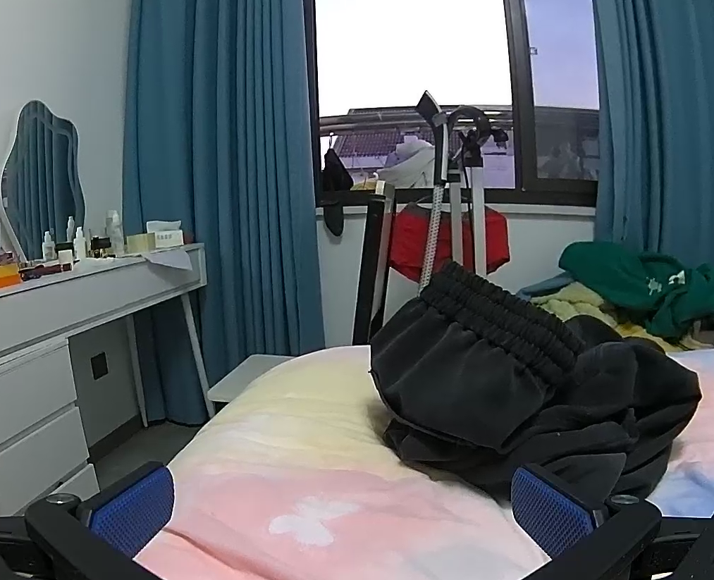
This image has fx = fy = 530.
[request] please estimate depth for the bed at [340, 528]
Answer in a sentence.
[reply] The bed at [340, 528] appears at a camera distance of 43.0 cm.
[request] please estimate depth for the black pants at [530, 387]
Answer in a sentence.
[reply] The black pants at [530, 387] appears at a camera distance of 48.2 cm.
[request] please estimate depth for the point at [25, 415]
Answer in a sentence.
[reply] The point at [25, 415] appears at a camera distance of 108.6 cm.
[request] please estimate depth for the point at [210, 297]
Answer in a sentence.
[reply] The point at [210, 297] appears at a camera distance of 219.4 cm.
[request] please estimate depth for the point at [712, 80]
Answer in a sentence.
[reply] The point at [712, 80] appears at a camera distance of 157.1 cm.
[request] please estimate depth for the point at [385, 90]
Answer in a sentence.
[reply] The point at [385, 90] appears at a camera distance of 217.5 cm.
